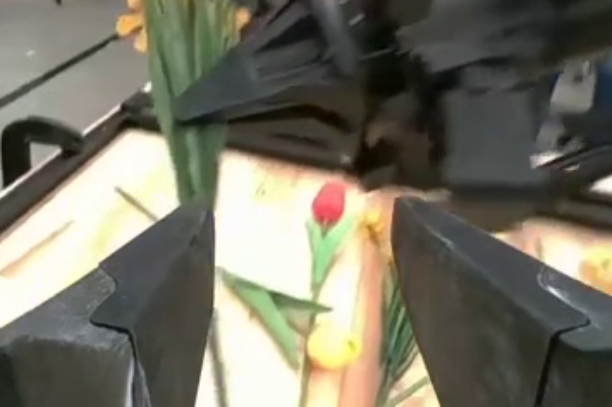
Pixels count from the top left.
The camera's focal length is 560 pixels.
Prompt: sideways offset the bloom at (334,346) vs gripper
Report lengths in centimeters.
Response: Right: 5.0 centimetres

Prompt: vertical gripper-frame offset to the bloom at (334,346) in centimeters?
Response: Down: 24.1 centimetres

Prompt: Compute the distance along the gripper's forward axis from the finger tips to the bloom at (334,346). Report lengths in centimeters.
Response: 23.9 centimetres

